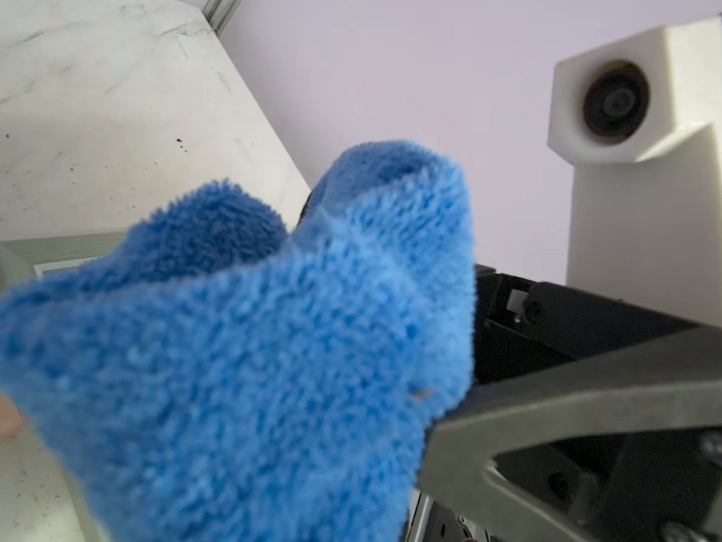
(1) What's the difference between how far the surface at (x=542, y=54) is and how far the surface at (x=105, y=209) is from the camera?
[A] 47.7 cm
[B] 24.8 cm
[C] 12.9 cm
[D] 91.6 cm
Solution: [B] 24.8 cm
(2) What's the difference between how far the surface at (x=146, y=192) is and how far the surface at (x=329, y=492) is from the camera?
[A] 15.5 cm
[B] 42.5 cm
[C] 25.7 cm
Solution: [C] 25.7 cm
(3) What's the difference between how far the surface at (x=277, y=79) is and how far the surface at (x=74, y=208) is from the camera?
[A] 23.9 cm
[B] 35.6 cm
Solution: [B] 35.6 cm
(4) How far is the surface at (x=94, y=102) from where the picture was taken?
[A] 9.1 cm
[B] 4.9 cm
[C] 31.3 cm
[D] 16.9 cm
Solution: [C] 31.3 cm
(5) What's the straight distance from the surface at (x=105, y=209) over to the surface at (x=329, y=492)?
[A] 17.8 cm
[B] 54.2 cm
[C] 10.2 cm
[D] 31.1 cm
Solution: [D] 31.1 cm
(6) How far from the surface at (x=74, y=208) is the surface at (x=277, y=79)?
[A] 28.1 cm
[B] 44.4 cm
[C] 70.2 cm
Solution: [B] 44.4 cm
